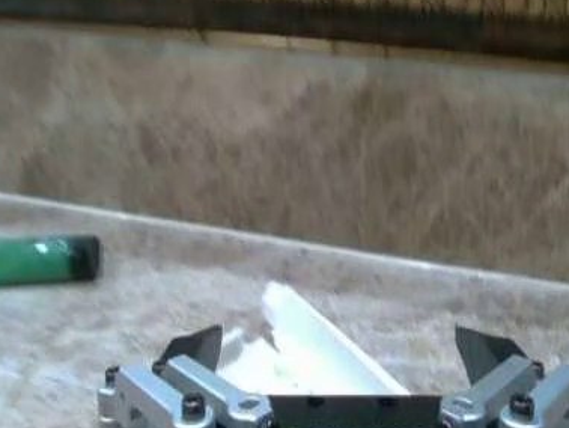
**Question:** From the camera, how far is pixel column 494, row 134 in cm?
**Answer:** 34.9 centimeters.

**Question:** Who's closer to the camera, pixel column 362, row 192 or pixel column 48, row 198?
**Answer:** Pixel column 362, row 192.

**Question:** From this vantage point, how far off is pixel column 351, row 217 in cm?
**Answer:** 40.0 centimeters.

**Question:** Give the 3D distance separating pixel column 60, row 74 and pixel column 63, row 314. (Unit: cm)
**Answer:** 17.1 centimeters.

